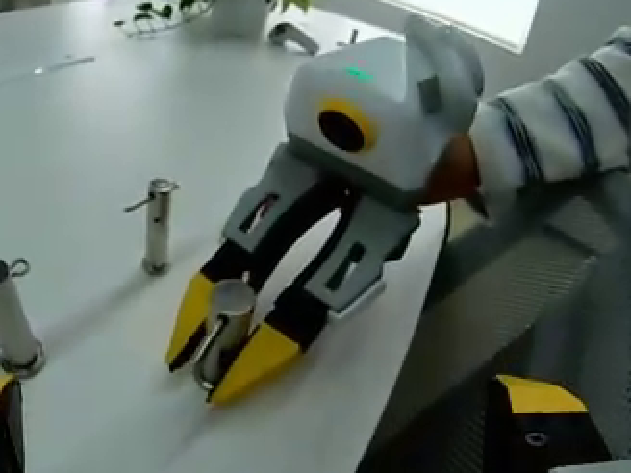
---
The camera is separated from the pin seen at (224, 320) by 16.6 cm.
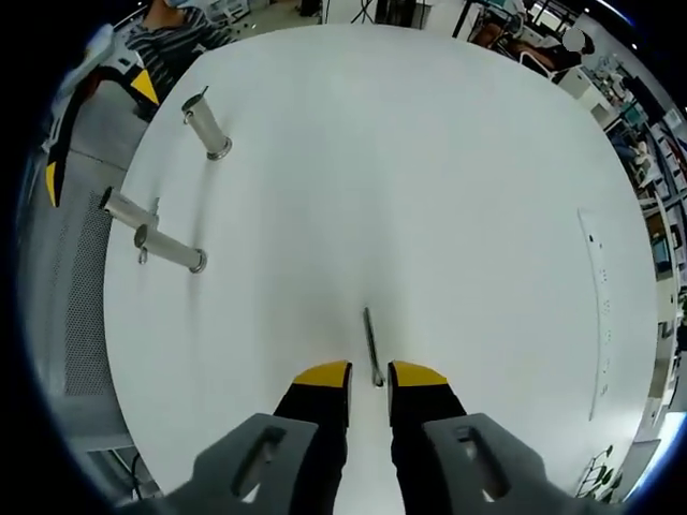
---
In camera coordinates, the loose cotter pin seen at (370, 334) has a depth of 13.1 cm.
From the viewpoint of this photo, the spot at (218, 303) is 12.9 cm away.
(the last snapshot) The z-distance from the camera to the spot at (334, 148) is 16.1 cm.
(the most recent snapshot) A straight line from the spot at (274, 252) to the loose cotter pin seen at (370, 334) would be 7.9 cm long.
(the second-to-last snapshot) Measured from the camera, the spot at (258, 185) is 21.2 cm away.
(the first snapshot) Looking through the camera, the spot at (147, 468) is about 15.0 cm away.
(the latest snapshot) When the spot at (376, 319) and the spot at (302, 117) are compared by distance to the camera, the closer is the spot at (376, 319).
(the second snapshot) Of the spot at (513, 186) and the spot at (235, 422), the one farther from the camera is the spot at (513, 186).
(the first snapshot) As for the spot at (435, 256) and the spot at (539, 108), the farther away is the spot at (435, 256).
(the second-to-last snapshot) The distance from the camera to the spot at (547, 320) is 23.4 cm.
